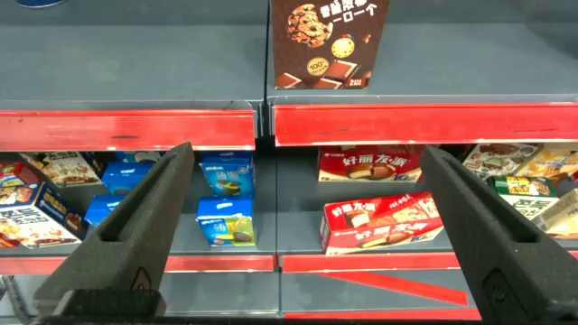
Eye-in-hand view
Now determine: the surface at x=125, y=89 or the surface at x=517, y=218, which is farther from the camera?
The surface at x=125, y=89
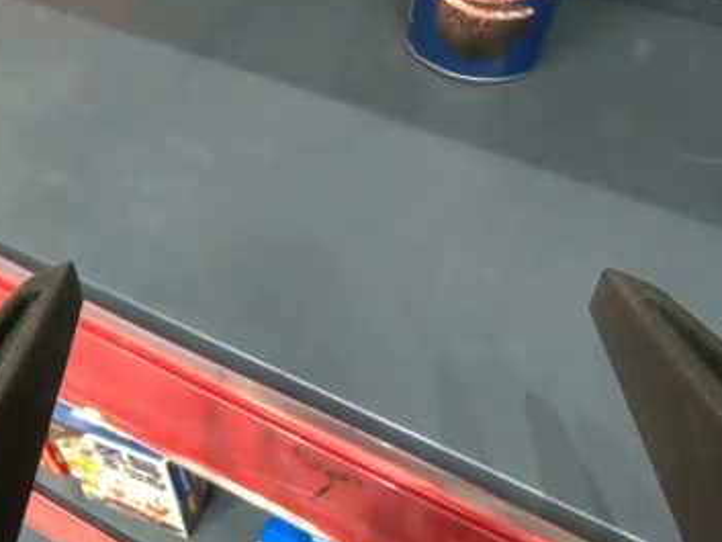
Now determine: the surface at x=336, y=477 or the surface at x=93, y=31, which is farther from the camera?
The surface at x=93, y=31
